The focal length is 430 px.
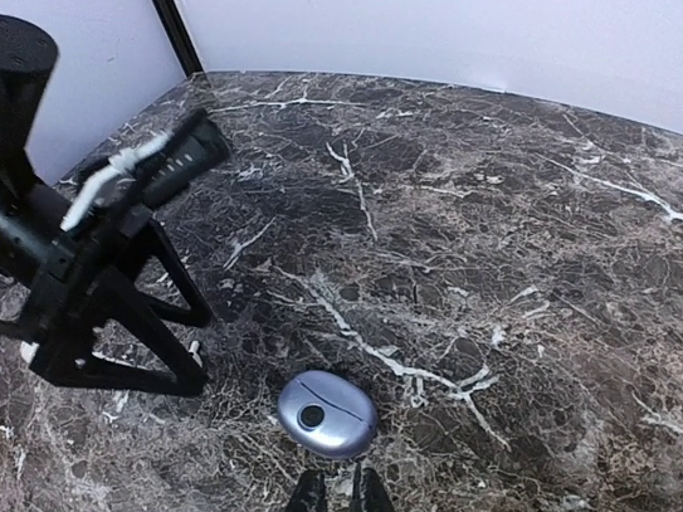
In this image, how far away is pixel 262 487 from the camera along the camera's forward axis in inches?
9.32

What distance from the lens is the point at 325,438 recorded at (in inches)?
8.93

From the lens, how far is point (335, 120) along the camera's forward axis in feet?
1.666

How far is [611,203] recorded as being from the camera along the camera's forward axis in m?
0.326

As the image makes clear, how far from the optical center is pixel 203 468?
25.2 cm

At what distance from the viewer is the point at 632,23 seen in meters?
0.344

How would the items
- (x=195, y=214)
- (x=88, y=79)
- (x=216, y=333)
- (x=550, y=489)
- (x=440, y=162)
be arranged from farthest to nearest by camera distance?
(x=88, y=79)
(x=195, y=214)
(x=440, y=162)
(x=216, y=333)
(x=550, y=489)

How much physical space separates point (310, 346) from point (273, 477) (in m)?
0.096

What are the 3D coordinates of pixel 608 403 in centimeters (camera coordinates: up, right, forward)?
(-8.9, 16.5, 22.1)

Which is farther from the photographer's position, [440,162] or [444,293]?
[440,162]

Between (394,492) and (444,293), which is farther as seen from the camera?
(444,293)

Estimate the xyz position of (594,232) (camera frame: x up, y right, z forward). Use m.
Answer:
(0.021, 0.206, 0.310)

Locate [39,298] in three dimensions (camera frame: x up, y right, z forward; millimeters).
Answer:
(-19, -142, 168)

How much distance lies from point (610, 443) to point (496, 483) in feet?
0.244

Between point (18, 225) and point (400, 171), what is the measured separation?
329 millimetres

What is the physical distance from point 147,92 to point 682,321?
0.905 metres

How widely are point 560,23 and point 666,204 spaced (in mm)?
236

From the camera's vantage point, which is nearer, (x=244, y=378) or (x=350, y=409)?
(x=350, y=409)

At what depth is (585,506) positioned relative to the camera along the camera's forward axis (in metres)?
0.185

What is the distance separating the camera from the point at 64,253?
0.557ft

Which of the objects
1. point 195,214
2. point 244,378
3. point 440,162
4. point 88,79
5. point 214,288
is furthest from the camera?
point 88,79

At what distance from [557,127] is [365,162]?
214mm

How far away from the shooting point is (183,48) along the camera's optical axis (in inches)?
30.58
